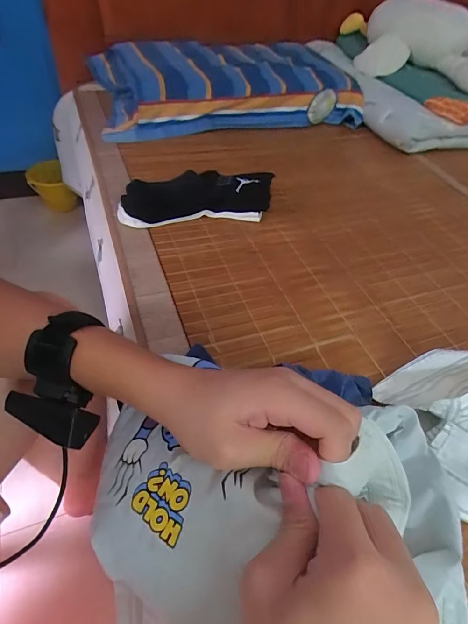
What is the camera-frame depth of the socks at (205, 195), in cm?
64.7
